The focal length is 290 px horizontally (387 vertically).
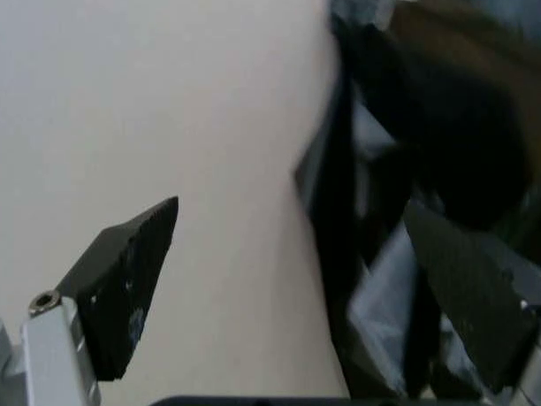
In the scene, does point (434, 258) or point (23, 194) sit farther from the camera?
point (23, 194)

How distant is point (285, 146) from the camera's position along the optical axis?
0.368 m

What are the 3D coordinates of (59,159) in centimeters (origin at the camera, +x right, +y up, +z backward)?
(-22.2, 3.4, -29.8)

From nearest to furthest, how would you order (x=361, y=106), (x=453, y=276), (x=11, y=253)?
(x=453, y=276) → (x=11, y=253) → (x=361, y=106)

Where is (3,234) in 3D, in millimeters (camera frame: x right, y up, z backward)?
(-270, -24, -283)

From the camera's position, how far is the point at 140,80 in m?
0.321

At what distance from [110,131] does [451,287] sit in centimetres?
33.1

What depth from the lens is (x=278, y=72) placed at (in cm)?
36.6

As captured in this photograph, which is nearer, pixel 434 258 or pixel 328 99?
pixel 434 258

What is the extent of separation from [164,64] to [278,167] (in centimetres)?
16.2

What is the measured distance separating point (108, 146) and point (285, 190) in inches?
8.17

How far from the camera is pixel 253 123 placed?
14.04 inches

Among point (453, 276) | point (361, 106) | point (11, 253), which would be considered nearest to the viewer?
point (453, 276)

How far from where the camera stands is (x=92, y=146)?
0.307 meters

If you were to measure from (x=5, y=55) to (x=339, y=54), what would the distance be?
0.376 meters

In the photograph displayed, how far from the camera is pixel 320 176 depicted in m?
0.327

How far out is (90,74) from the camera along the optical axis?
1.006 ft

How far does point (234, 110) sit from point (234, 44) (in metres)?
0.060

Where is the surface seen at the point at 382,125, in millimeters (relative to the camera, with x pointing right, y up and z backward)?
(148, 77, -381)

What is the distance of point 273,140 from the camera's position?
36.4 cm

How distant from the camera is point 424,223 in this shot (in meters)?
0.105

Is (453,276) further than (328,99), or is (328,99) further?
(328,99)
